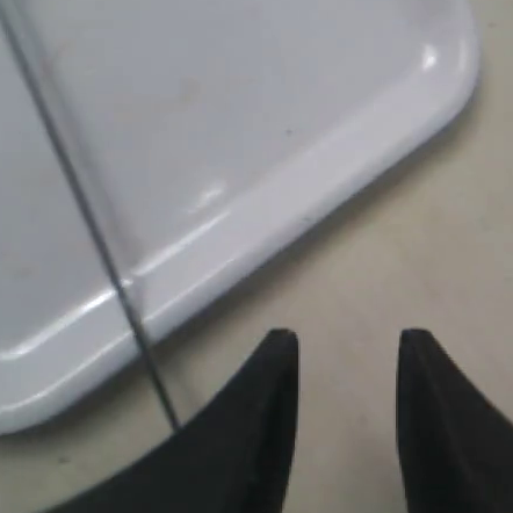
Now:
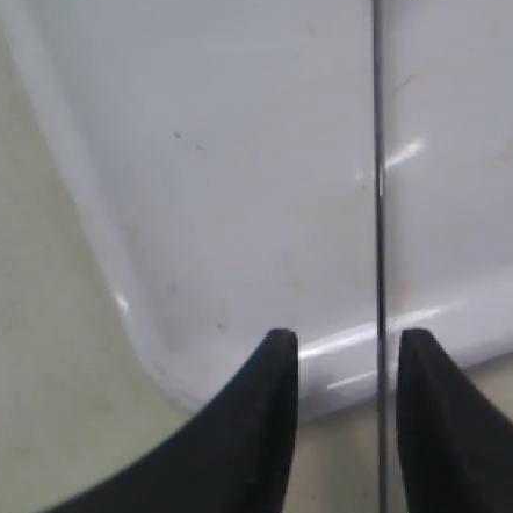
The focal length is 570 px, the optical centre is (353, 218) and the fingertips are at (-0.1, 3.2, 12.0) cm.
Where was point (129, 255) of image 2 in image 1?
out of view
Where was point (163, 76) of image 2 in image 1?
out of view
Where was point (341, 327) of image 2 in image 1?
[79, 300]
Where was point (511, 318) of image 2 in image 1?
[245, 235]
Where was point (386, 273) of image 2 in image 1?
[104, 233]
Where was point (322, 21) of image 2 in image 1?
out of view
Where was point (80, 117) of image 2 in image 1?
out of view
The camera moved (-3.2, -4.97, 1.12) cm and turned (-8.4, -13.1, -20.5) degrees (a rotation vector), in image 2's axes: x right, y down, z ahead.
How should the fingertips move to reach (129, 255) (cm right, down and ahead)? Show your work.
Match in image 1: out of view, so can't triangulate
Depth by eye: about 14.1 cm
Right of the camera = (x - centre x) * depth / focal length = (129 - 353) * 14.1 / 570 = -5.5 cm
Down from the camera = (y - centre y) * depth / focal length = (255 - 218) * 14.1 / 570 = 0.9 cm
Offset = (right, down, depth) - fingertips = (-5.5, 0.9, 14.1) - (-0.1, 3.2, 12.0) = (-5.4, -2.3, 2.1) cm
Would the fingertips close on that exact spot? no
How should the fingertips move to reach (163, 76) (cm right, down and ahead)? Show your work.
Match in image 1: out of view, so can't triangulate
Depth by eye: about 13.5 cm
Right of the camera = (x - centre x) * depth / focal length = (163 - 353) * 13.5 / 570 = -4.5 cm
Down from the camera = (y - centre y) * depth / focal length = (76 - 218) * 13.5 / 570 = -3.4 cm
Offset = (right, down, depth) - fingertips = (-4.5, -3.4, 13.5) - (-0.1, 3.2, 12.0) = (-4.4, -6.6, 1.5) cm
Would the fingertips close on that exact spot? no
